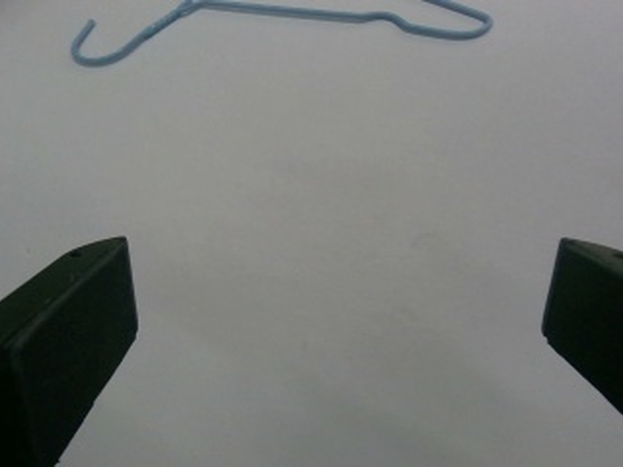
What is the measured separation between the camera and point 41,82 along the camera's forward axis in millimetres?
287

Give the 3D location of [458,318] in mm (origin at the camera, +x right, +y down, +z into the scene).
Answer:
(62, 36, 181)

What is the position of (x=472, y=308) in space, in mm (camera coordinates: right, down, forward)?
(68, 32, 183)

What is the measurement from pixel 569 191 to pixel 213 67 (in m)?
0.226

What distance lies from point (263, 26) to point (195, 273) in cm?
20.0

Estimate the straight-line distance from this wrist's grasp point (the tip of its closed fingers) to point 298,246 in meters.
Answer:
0.093

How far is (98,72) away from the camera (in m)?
0.288

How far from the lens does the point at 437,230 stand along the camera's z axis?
0.670 ft

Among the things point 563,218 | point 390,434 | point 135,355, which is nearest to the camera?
point 390,434

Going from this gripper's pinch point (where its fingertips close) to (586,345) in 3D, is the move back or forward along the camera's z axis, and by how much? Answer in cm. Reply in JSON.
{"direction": "back", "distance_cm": 2.8}

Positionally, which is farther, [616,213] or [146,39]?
[146,39]

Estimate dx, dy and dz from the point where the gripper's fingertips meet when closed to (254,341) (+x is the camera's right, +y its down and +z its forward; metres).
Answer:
(-0.030, 0.038, 0.068)

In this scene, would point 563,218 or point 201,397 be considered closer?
point 201,397

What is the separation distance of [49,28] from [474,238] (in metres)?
0.348

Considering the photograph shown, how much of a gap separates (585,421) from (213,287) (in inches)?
6.19

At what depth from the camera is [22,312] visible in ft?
0.202

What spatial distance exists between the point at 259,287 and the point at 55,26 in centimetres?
28.9

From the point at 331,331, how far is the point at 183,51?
0.747 feet

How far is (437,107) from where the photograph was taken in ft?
0.816

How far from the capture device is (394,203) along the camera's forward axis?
0.215 metres

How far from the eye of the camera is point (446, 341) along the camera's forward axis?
176 mm

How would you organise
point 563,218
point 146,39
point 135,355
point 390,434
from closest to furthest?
point 390,434, point 135,355, point 563,218, point 146,39

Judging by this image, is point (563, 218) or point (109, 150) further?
point (109, 150)

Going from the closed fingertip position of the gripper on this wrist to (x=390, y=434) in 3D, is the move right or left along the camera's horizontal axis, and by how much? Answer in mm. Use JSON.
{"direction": "right", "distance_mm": 25}

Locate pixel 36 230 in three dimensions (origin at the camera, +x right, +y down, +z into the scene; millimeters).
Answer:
(-148, -2, 220)

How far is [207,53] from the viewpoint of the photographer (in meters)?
0.292

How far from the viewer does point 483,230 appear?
20.3cm
